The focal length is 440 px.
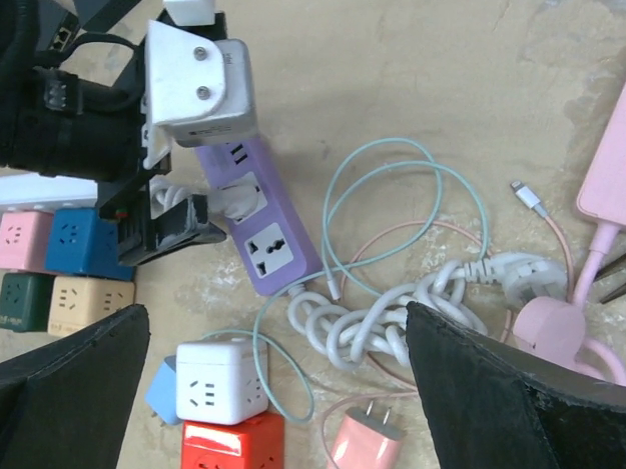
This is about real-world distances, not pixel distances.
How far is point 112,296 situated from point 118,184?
186 millimetres

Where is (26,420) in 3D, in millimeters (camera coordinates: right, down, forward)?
(-50, 33, 72)

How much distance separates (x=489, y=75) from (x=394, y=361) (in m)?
0.217

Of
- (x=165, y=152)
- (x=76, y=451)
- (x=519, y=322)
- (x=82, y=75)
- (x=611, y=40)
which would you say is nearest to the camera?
(x=76, y=451)

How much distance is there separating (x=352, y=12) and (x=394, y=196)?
0.537ft

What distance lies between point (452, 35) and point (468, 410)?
31.0 centimetres

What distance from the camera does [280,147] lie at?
0.380 meters

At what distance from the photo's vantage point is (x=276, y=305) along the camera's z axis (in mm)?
364

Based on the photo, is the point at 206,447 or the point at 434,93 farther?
the point at 434,93

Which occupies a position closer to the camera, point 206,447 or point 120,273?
point 206,447

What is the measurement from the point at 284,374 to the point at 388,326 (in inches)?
4.19

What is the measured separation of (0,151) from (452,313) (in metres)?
0.270

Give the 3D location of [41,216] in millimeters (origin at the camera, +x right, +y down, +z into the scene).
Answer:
(-268, -18, 409)

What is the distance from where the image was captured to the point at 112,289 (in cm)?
39.4

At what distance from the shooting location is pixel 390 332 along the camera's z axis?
11.07 inches

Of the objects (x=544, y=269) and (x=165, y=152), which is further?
(x=544, y=269)

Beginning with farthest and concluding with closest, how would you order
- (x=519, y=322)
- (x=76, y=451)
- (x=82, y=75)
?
(x=82, y=75) → (x=519, y=322) → (x=76, y=451)

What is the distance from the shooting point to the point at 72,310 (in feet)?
1.231

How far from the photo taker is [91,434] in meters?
0.098

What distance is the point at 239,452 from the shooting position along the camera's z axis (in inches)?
11.62

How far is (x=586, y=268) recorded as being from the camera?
0.268m

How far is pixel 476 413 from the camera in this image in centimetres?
9.6

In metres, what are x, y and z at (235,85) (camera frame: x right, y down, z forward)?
(-0.034, -0.066, 0.190)
